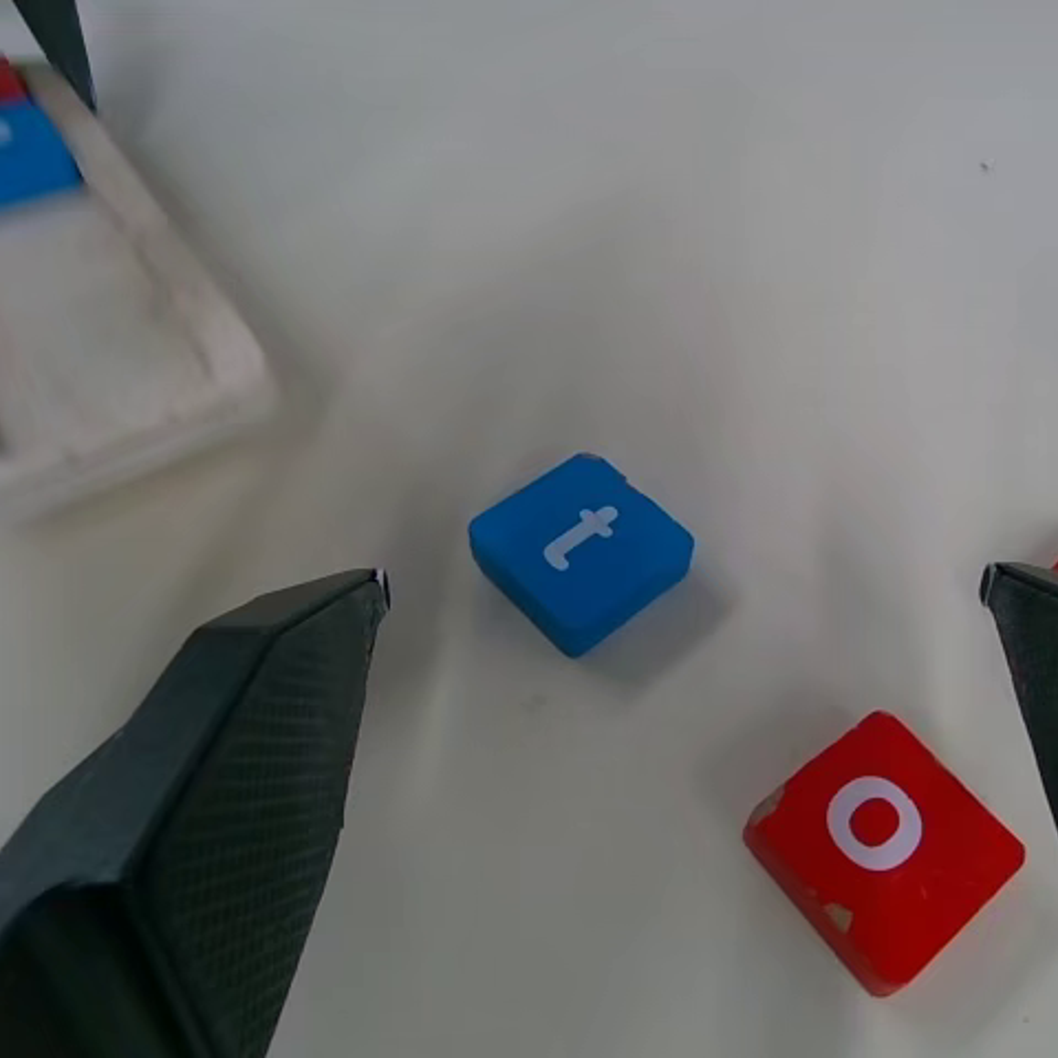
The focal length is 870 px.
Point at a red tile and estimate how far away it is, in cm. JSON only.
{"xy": [873, 838], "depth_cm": 13.1}
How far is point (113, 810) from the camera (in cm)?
5.8
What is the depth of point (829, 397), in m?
0.202
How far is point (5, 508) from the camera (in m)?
0.172
